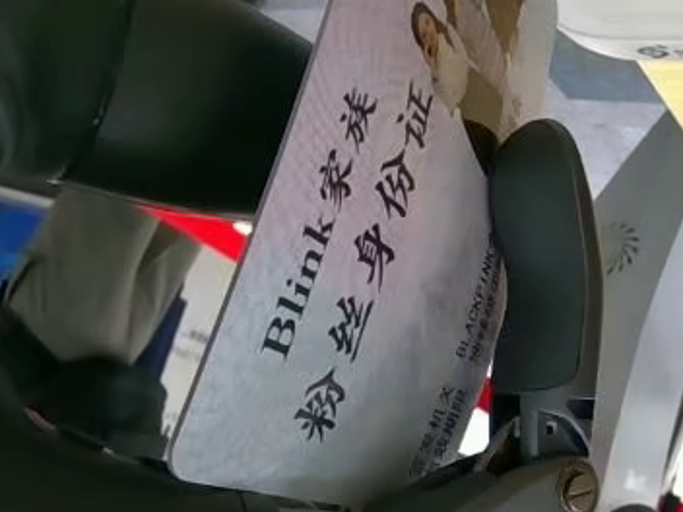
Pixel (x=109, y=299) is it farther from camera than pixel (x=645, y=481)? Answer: yes
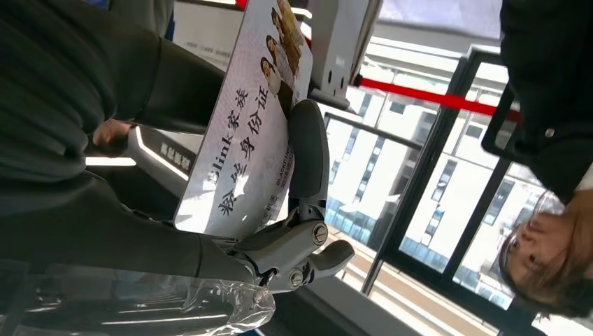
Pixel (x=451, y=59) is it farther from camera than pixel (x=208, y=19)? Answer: no
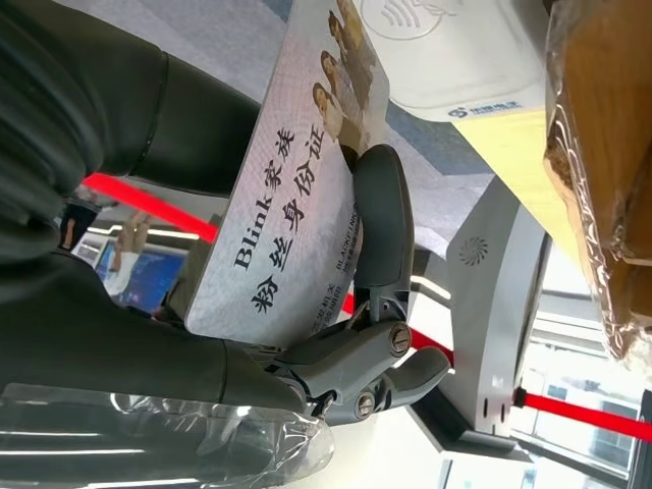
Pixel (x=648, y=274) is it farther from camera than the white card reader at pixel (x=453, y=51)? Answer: no
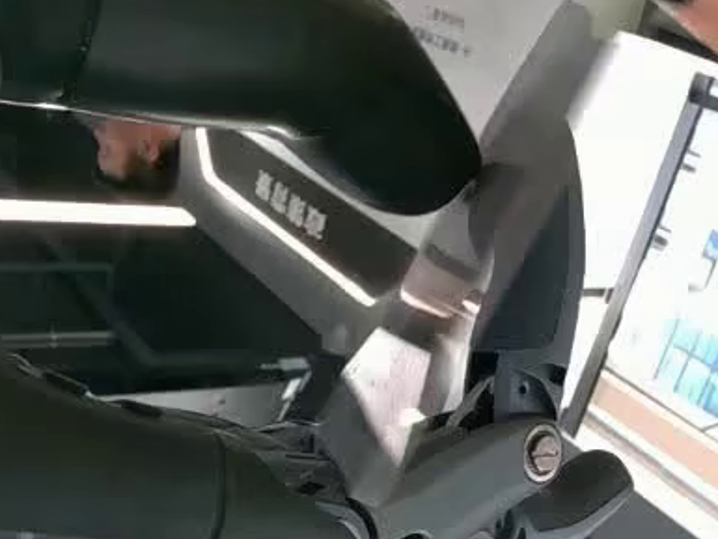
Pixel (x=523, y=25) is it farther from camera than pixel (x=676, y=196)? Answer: no
